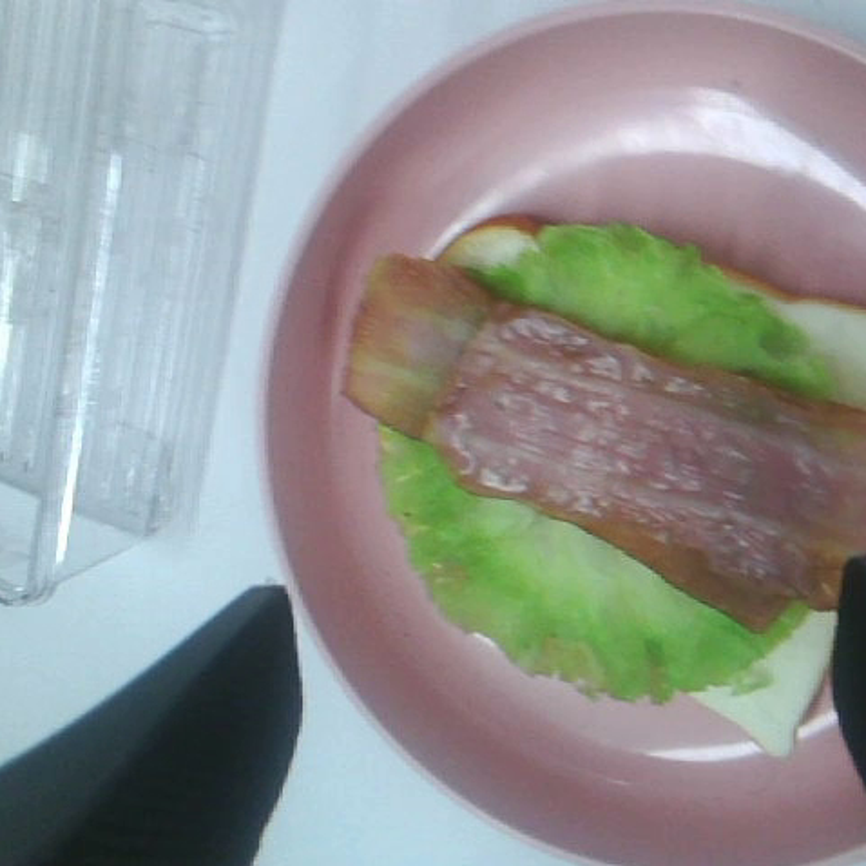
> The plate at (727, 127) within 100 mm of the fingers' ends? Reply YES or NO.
NO
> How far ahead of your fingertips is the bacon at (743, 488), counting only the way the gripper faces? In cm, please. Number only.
8.0
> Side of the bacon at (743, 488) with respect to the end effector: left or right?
right
